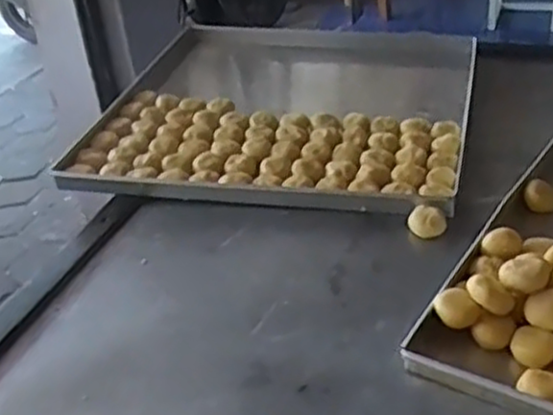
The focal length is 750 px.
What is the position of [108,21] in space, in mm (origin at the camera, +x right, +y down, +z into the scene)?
(-390, -433, 1749)

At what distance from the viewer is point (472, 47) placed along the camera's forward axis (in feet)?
3.81

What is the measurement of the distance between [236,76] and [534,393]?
106.5cm

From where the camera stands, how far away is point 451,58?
1.19 m

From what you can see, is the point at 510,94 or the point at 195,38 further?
the point at 195,38

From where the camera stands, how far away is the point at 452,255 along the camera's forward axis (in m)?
0.77

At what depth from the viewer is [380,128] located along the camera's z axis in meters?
0.97

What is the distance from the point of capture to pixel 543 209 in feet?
2.68

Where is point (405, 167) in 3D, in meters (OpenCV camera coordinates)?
(0.154, -0.047, 0.887)

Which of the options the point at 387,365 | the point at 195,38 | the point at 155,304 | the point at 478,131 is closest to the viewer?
the point at 387,365

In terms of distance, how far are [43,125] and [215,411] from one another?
2.41m

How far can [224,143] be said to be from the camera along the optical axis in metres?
0.97

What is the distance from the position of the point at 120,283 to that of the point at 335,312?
228mm

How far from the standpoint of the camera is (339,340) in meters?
0.69

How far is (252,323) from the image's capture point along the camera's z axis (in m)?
0.71

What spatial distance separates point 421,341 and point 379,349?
39mm

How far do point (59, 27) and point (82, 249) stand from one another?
4.075 ft

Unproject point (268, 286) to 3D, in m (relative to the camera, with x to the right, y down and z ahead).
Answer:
(-0.008, 0.080, 0.752)

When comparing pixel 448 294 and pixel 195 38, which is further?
pixel 195 38

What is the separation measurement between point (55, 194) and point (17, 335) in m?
1.90

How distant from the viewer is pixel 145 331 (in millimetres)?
708

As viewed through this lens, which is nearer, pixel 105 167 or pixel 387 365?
pixel 387 365

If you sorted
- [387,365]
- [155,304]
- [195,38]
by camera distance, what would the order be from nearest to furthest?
[387,365]
[155,304]
[195,38]
